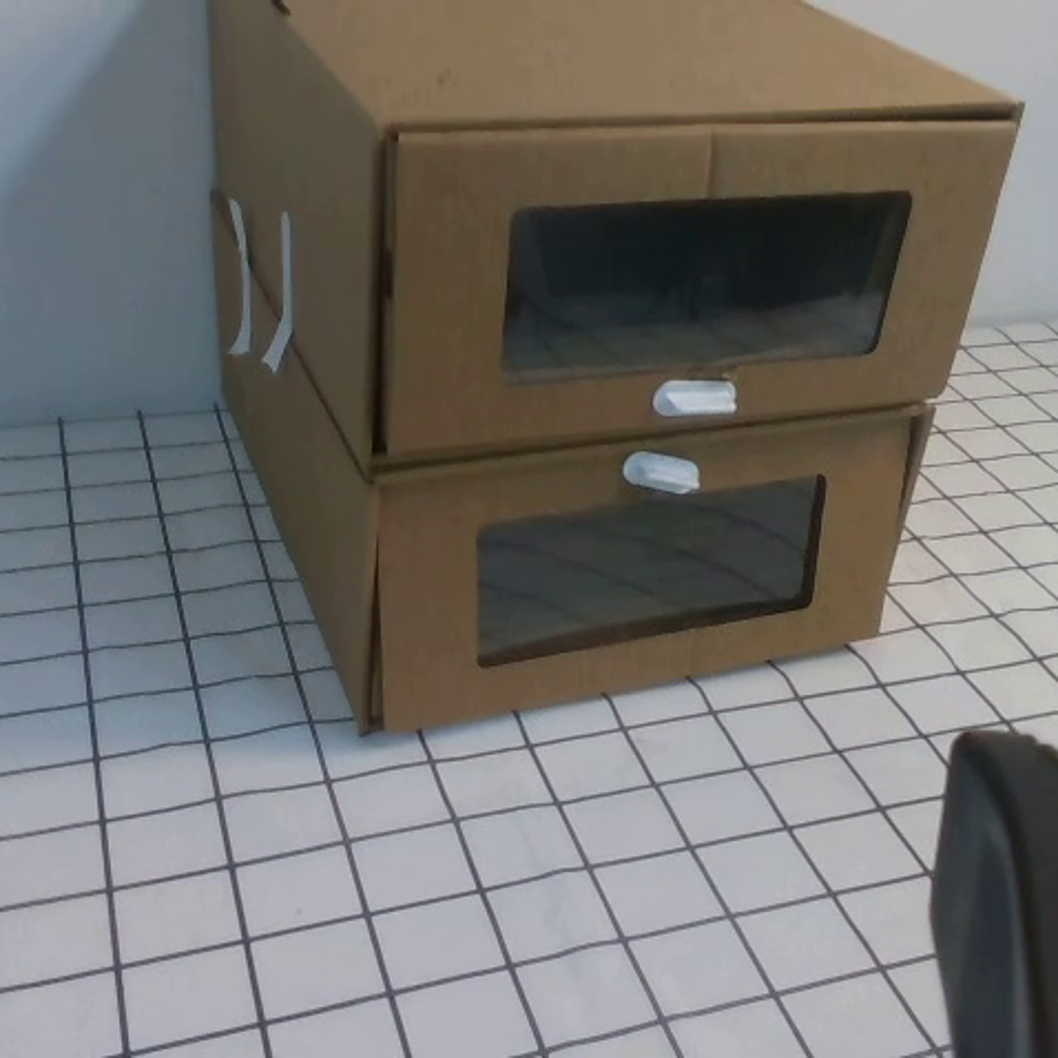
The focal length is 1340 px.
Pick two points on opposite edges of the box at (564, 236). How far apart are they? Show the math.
True span: about 36.4 cm
Edges: (249, 236), (988, 236)
Span in pixels = 988 - 249 = 739 px
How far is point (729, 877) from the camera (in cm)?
57.6
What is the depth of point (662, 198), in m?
0.518
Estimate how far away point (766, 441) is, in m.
0.614
